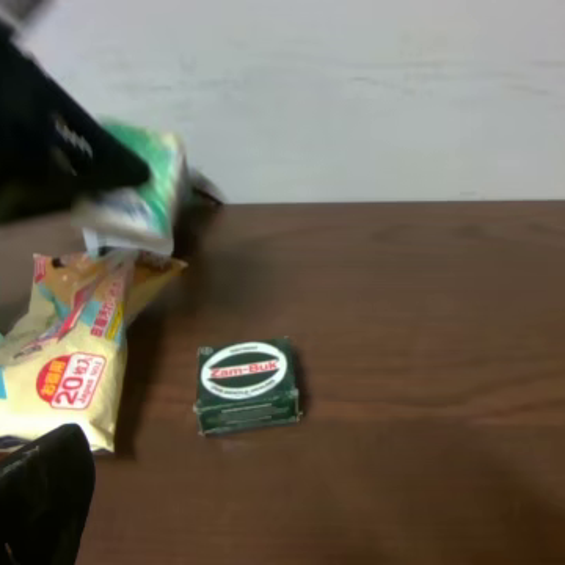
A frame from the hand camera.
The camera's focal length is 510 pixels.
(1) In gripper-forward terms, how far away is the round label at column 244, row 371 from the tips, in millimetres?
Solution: 201 millimetres
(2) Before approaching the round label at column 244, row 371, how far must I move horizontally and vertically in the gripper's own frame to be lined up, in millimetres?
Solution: left 64 millimetres and down 117 millimetres
